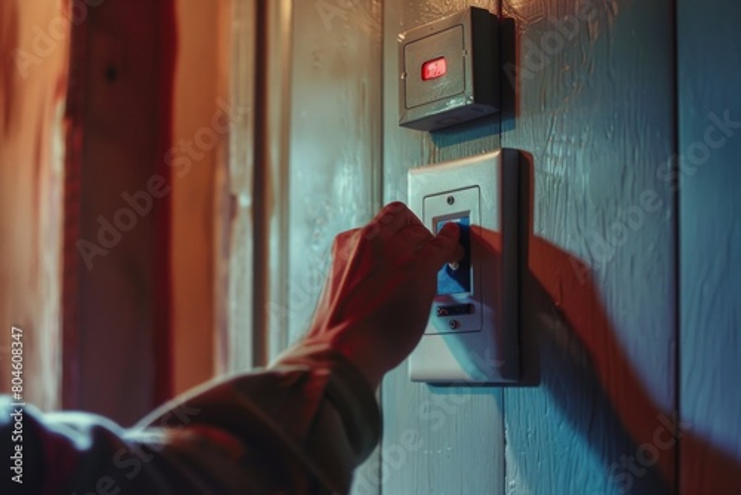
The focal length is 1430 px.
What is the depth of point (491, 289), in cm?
98.9
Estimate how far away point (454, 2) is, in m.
1.049
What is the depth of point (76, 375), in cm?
134.1
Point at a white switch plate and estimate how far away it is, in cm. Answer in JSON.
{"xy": [486, 277], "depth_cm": 99.3}
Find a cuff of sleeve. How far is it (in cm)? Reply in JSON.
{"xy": [341, 393], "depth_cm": 83.4}
